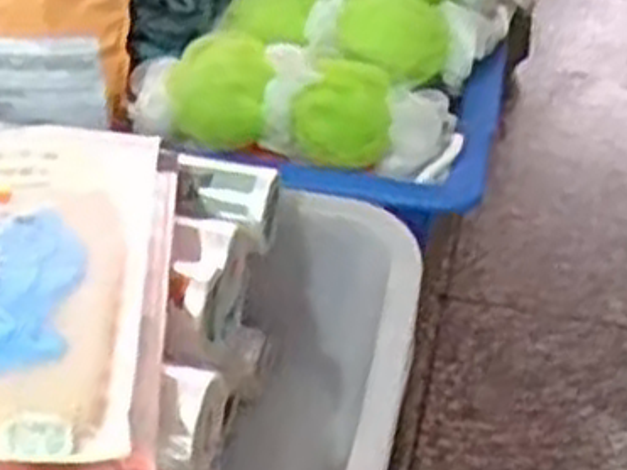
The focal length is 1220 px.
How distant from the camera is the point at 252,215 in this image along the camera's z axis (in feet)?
2.435

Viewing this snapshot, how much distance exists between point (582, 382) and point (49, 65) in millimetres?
887

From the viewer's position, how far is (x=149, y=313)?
0.604 m

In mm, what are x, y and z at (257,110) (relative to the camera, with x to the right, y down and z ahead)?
(-37, -83, 814)

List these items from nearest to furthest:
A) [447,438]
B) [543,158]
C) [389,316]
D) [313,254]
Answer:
[389,316], [313,254], [447,438], [543,158]

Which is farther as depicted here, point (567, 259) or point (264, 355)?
point (567, 259)

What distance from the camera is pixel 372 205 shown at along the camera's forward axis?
0.772 m

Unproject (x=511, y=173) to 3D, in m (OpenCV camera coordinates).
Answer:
(0.292, -0.091, 1.808)

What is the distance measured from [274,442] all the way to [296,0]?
31.8 centimetres

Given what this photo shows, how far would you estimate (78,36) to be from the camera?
0.812m

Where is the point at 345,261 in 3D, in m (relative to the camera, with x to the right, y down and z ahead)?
(0.021, 0.017, 0.791)

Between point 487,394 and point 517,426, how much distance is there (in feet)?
0.197

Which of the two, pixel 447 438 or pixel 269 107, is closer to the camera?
pixel 269 107

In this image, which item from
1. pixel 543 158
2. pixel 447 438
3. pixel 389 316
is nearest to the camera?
pixel 389 316

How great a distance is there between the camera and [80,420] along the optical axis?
51.3cm

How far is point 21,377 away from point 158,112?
0.338 metres

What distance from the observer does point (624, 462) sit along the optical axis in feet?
4.620

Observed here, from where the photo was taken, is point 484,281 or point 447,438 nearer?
point 447,438

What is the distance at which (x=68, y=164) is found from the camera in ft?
2.172

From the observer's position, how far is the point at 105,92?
830mm

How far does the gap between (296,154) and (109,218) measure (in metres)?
0.211

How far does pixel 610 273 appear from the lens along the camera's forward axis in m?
1.654

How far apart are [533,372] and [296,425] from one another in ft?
2.374
